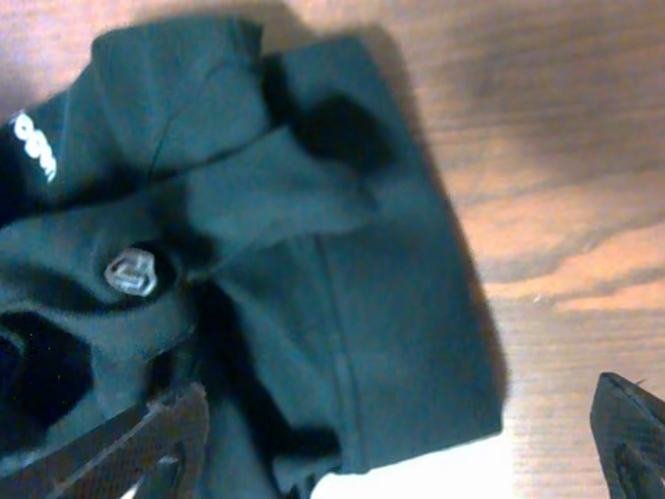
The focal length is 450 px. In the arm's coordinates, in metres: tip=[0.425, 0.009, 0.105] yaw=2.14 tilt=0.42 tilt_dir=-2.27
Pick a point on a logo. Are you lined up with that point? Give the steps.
Logo: at (130, 276)
Where the gripper would land: (428, 319)
Error right in the picture ≈ -0.105 m
Error up in the picture ≈ 0.021 m
Picture right, in the arm's axes = (cos(yaw), sin(yaw)) = (cos(2.14), sin(2.14)) = (-0.539, 0.842)
Picture up, in the arm's axes = (-sin(yaw), cos(yaw)) = (-0.842, -0.539)
Move = error right × picture right + error up × picture up = -0.105 × (-0.539, 0.842) + 0.021 × (-0.842, -0.539) = (0.039, -0.100) m
New position = tip + move = (0.425, 0.009) + (0.039, -0.100) = (0.464, -0.091) m
Distance to move = √(0.039² + (-0.100)²) = 0.107 m
Lined up (within 0.02 m)? 0.107 ≥ 0.02, so no
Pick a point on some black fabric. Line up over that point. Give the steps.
Black fabric: at (238, 158)
Where the gripper would land: (428, 319)
Error right in the picture ≈ -0.070 m
Error up in the picture ≈ 0.066 m
Picture right, in the arm's axes = (cos(yaw), sin(yaw)) = (cos(2.14), sin(2.14)) = (-0.539, 0.842)
Picture up, in the arm's axes = (-sin(yaw), cos(yaw)) = (-0.842, -0.539)
Move = error right × picture right + error up × picture up = -0.070 × (-0.539, 0.842) + 0.066 × (-0.842, -0.539) = (-0.018, -0.095) m
New position = tip + move = (0.425, 0.009) + (-0.018, -0.095) = (0.407, -0.086) m
Distance to move = √((-0.018)² + (-0.095)²) = 0.097 m
Lined up before the move (within 0.02 m)? 0.097 ≥ 0.02, so no
